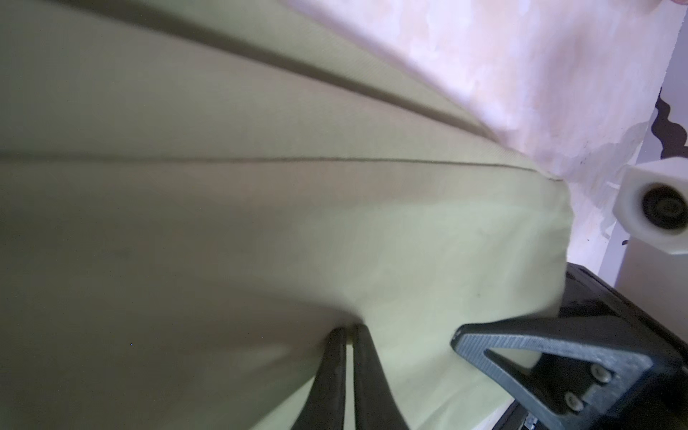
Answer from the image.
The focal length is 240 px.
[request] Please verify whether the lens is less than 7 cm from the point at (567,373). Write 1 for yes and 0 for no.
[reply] 0
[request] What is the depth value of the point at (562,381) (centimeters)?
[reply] 13.1 cm
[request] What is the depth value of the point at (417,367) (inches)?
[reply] 4.7 in
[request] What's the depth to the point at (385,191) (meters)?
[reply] 0.084 m
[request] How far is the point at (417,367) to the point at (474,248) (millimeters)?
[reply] 62 mm
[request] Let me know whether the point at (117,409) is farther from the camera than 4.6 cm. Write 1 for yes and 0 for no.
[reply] 1
